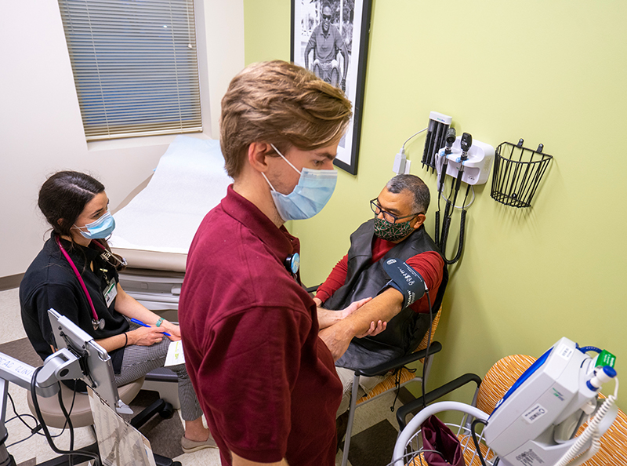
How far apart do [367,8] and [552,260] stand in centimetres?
131

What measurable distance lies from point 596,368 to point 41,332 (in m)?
1.68

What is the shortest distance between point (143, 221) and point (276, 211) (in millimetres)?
1884

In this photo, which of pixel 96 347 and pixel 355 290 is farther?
pixel 355 290

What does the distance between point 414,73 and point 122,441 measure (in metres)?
1.63

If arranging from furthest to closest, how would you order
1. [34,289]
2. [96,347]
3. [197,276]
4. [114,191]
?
[114,191] > [34,289] > [96,347] > [197,276]

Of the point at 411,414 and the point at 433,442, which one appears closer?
the point at 433,442

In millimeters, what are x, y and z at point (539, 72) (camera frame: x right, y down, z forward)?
(688, -487, 1202)

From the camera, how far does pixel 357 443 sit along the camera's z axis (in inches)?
74.8

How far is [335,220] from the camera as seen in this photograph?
8.17ft

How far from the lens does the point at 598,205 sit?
112 centimetres

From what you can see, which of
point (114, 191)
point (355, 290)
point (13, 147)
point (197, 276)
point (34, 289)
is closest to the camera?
point (197, 276)

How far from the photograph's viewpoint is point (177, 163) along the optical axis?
294cm

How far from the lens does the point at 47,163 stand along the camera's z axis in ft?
9.14

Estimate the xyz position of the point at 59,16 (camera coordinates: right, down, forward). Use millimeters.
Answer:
(-1631, -1394, 2543)

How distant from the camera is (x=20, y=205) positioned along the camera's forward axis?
2.79m

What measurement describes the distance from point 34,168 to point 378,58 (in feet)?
8.03

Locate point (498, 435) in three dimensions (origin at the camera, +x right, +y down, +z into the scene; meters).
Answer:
(0.44, 0.48, 0.94)

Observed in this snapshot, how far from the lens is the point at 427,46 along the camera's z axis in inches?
61.2

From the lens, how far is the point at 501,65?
4.29 ft

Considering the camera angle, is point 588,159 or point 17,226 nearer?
point 588,159

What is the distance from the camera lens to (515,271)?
1.41m

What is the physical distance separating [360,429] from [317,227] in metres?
1.28
